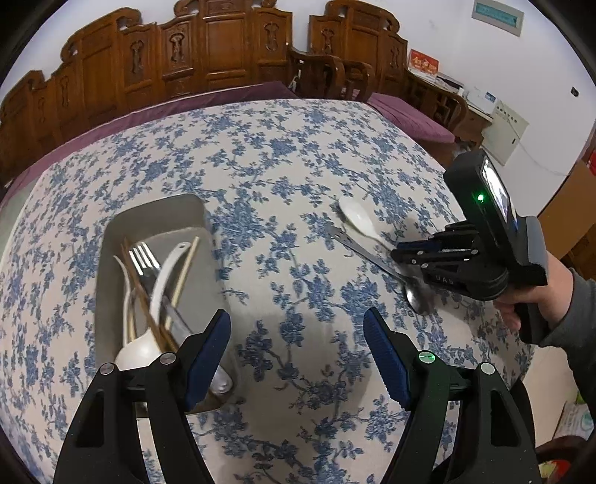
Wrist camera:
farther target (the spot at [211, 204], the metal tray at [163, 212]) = The spot at [211, 204].
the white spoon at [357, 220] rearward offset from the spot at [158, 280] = 11 centimetres.
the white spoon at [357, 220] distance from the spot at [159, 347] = 27 centimetres.
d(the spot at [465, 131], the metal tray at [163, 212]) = 171 centimetres.
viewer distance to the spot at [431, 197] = 36 centimetres.
